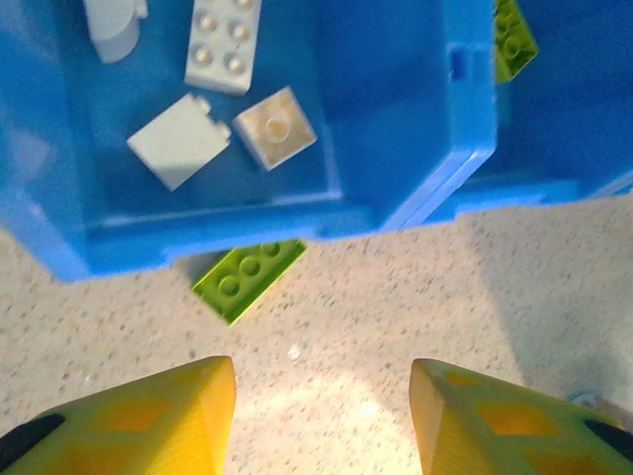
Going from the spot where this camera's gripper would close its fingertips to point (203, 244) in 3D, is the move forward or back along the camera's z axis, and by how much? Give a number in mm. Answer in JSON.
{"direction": "forward", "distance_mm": 75}

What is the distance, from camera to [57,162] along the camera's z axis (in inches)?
5.15

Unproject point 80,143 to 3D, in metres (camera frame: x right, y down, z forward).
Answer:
(-0.105, -0.041, 0.169)

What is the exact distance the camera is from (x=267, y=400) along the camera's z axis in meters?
0.246

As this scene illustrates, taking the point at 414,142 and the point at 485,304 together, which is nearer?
the point at 414,142

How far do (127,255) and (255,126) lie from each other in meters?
0.090

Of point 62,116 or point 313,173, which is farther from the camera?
point 313,173

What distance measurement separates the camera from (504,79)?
257 millimetres

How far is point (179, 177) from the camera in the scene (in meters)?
0.195

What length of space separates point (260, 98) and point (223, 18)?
0.145 feet

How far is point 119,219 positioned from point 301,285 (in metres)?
0.111

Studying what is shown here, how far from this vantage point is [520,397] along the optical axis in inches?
2.73

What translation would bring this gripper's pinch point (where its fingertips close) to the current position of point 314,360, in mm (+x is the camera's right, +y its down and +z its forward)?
(-3, 47, 161)

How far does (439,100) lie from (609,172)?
0.158 meters

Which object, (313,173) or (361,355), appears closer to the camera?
(313,173)

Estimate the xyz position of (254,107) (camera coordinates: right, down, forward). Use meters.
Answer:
(-0.031, -0.066, 0.196)

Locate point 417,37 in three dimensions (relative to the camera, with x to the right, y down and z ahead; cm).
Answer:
(3.9, -7.6, 14.6)

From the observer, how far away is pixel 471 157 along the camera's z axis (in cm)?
14.5

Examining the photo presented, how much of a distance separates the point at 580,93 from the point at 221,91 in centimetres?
22.0

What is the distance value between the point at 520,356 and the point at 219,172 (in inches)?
11.35

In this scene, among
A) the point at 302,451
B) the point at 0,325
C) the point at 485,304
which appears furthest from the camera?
the point at 485,304

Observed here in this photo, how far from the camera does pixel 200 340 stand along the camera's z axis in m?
0.226

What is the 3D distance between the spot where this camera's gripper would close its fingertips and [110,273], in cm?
10.5

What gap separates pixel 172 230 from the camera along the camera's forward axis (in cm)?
16.4

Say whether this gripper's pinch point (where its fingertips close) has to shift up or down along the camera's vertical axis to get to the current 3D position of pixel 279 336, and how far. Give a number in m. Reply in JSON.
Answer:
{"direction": "down", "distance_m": 0.029}

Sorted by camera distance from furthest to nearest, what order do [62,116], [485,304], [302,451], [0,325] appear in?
1. [485,304]
2. [302,451]
3. [0,325]
4. [62,116]

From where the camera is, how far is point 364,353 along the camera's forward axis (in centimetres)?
26.8
